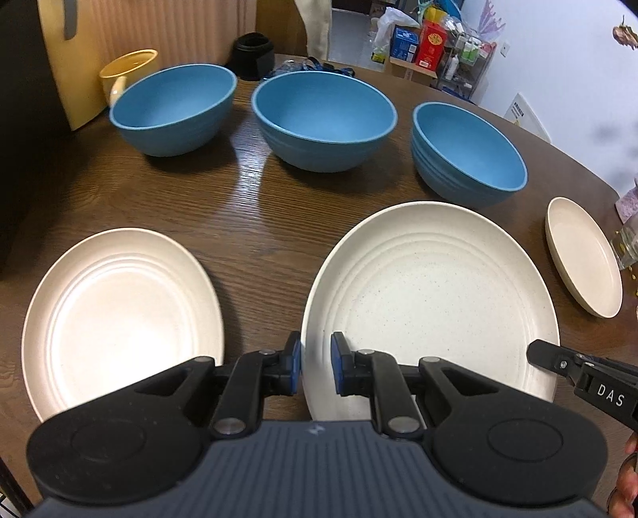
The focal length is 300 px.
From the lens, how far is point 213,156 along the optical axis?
318 millimetres

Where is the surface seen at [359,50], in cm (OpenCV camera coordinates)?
(40.5, -212.5, 236.4)

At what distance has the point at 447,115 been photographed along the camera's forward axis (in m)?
0.326

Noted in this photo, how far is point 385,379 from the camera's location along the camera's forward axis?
0.274 feet

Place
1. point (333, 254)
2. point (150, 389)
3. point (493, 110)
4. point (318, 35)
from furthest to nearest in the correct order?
point (493, 110) → point (318, 35) → point (333, 254) → point (150, 389)

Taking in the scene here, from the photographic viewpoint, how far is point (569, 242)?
0.336 meters

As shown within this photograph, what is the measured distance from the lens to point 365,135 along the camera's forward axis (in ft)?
1.061

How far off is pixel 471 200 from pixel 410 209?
5.36 inches

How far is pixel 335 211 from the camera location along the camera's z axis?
29.9cm

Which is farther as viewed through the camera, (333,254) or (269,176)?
(269,176)

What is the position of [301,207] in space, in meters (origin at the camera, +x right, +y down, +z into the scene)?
(-0.017, -0.059, 0.296)

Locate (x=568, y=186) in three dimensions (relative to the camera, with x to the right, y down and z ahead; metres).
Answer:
(0.503, -0.160, 0.426)

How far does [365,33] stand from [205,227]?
370.0 centimetres

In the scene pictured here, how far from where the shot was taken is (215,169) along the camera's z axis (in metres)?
0.309

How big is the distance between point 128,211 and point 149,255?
78mm

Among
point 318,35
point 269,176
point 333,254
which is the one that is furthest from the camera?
point 318,35

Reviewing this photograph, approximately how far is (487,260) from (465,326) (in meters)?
0.056

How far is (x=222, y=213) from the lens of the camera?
0.281 m

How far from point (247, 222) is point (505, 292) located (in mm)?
236

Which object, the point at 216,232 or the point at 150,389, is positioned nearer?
the point at 150,389

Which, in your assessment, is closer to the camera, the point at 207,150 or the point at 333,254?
the point at 333,254

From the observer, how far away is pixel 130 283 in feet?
0.738

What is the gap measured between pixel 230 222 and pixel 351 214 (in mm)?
121
